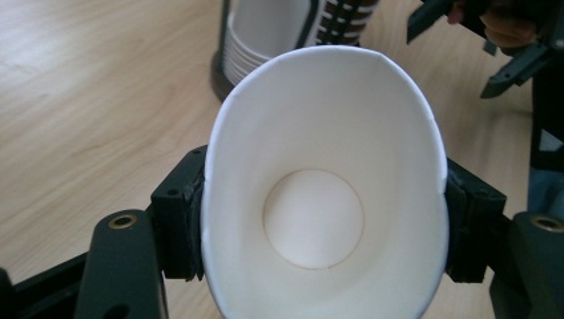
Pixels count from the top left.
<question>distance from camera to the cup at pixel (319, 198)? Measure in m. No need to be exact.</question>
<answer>Maybe 0.14 metres.</answer>
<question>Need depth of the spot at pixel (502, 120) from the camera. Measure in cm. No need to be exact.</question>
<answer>It's about 36 centimetres away.</answer>
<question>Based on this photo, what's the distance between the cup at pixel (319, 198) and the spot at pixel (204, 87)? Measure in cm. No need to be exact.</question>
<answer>I get 18 centimetres.</answer>
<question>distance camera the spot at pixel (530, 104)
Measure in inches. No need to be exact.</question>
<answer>Its depth is about 16 inches.</answer>
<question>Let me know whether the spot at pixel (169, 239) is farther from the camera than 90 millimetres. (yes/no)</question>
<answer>no</answer>
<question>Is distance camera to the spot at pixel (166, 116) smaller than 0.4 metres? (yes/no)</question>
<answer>yes</answer>
